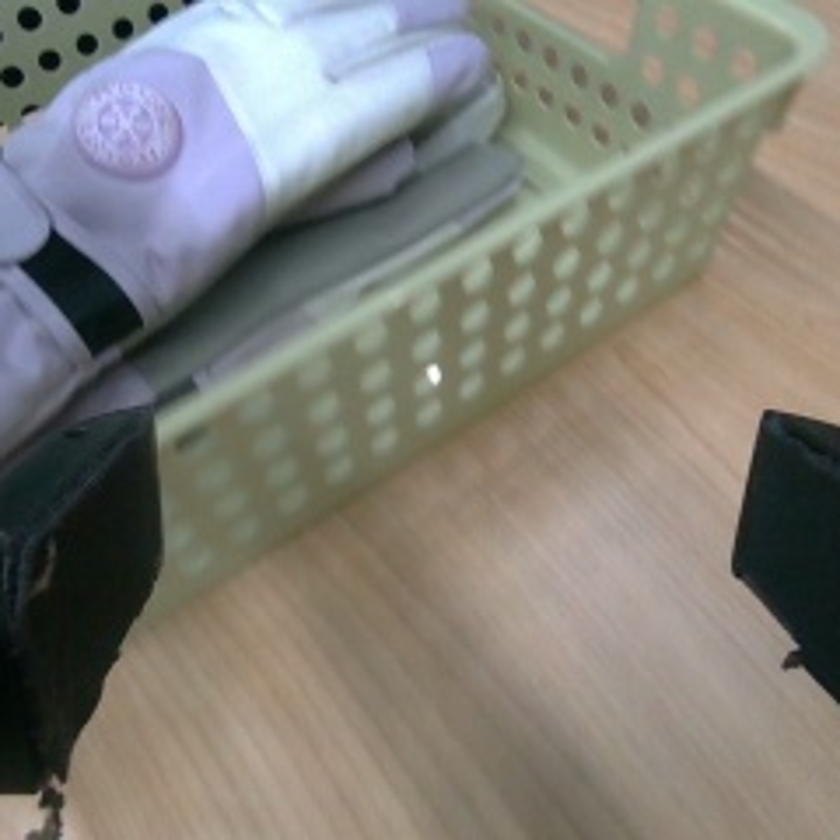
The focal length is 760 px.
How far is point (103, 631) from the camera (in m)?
0.076
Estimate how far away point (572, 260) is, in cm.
19.7
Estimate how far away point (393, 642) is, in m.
0.201
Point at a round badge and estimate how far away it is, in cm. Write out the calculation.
Pixel: (131, 131)
Edges: (75, 129), (180, 129)
Apparent span = 180 - 75 = 105 px
Physical span ~ 3.0 cm
Distance from the camera = focal length * physical span / apparent span = 760 * 3.0 / 105 = 21.7 cm
